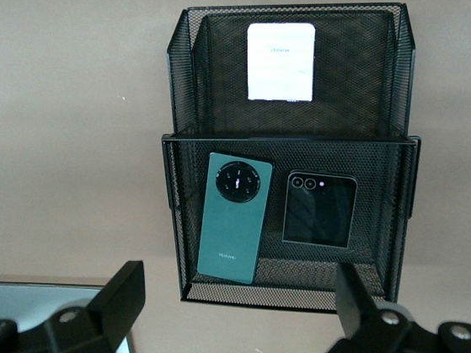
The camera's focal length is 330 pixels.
(1) Forward distance along the tool axis, fingertips to the phone at (319, 201), in m?
Solution: Looks like 0.180m.
(2) How far left/right must the TCP travel to sit in line with the phone at (319, 201), in m?
Solution: 0.070m to the right or so.
